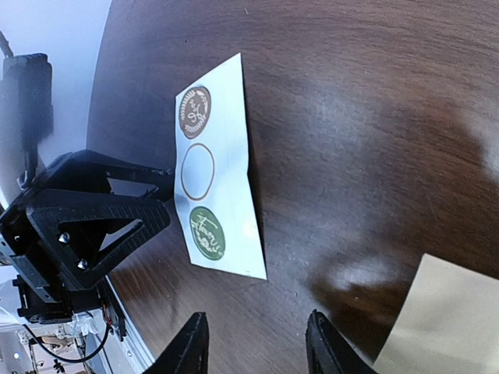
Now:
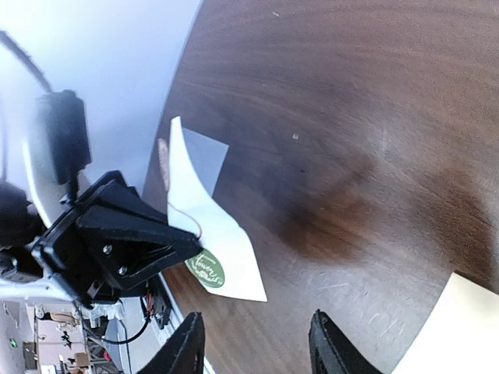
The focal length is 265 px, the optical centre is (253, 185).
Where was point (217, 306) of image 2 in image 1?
[156, 314]
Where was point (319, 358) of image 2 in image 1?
on the gripper
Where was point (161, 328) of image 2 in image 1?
[121, 340]
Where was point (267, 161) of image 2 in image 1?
[169, 134]
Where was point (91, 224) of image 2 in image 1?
moved
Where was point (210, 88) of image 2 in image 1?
[122, 69]
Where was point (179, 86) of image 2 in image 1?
[101, 76]
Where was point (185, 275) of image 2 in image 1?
[126, 281]
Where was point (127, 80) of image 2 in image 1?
hidden
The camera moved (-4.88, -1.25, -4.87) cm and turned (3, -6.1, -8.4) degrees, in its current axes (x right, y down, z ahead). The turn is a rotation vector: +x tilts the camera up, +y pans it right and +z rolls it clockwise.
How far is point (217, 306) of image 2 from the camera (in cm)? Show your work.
In image 1: (156, 314)
Lens distortion: too large to triangulate
Estimated depth ≈ 28.0 cm
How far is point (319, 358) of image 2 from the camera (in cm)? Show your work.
In image 1: it moves with the camera, so can't triangulate
Estimated depth ≈ 8.3 cm
